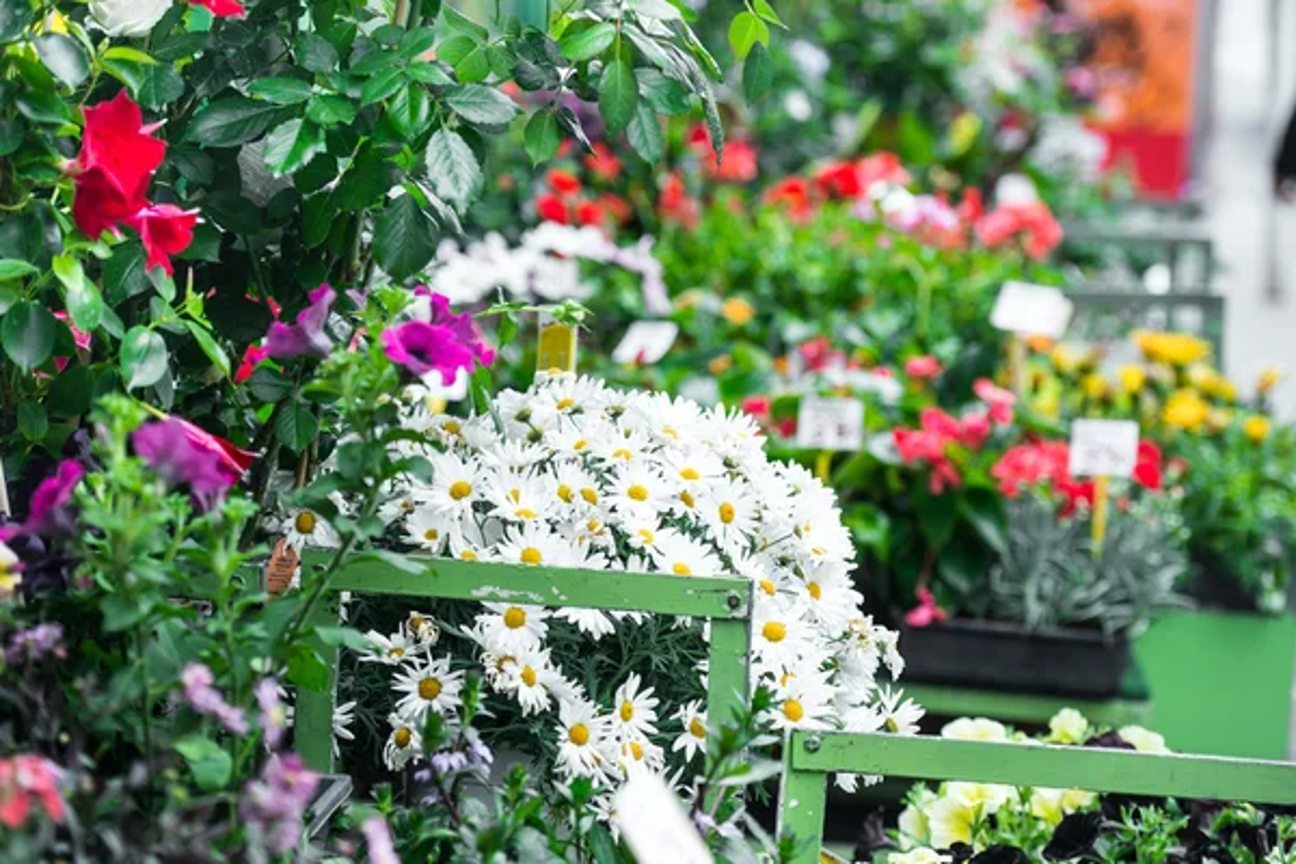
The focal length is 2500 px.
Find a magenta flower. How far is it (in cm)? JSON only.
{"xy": [279, 802], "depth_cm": 130.8}
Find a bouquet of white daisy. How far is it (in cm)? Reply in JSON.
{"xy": [633, 523], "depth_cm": 175.7}
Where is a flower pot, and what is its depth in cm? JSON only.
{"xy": [1016, 657], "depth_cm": 288.1}
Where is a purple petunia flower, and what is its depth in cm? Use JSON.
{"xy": [182, 461], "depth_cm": 144.9}
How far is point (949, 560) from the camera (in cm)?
296.6
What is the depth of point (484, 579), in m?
1.638
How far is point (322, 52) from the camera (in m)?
1.674
